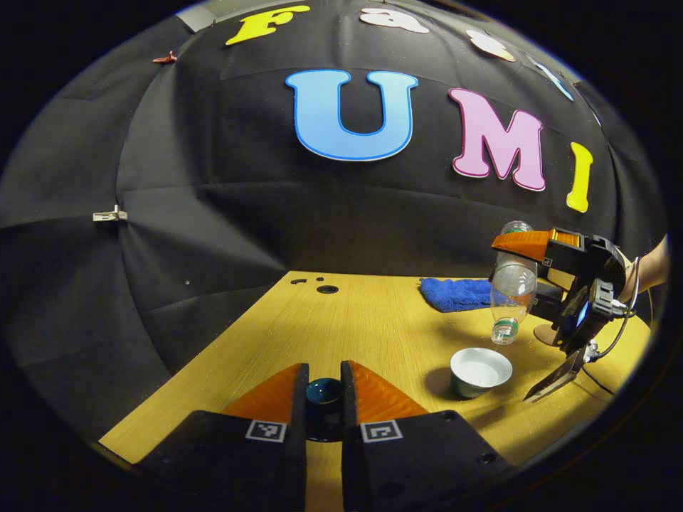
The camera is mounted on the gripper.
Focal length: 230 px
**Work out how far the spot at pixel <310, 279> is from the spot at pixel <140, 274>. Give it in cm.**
49.5 cm

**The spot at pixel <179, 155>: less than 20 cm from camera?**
no

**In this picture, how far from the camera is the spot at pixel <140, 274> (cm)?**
43.2 cm

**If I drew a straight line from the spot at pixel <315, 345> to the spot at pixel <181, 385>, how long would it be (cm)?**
20.4 cm

